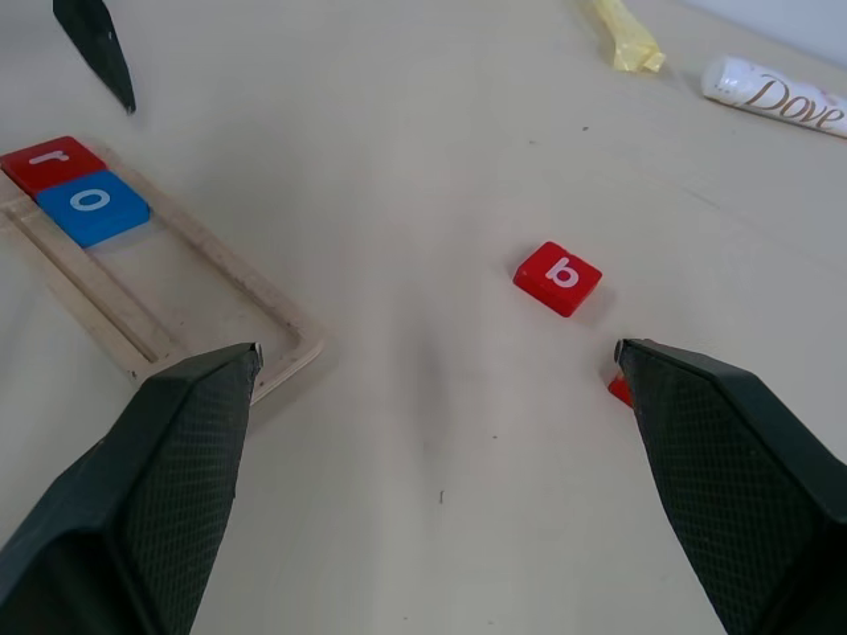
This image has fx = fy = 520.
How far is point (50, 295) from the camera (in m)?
0.209
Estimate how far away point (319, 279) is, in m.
0.231
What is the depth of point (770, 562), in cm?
6.2
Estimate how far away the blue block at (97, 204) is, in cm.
21.6
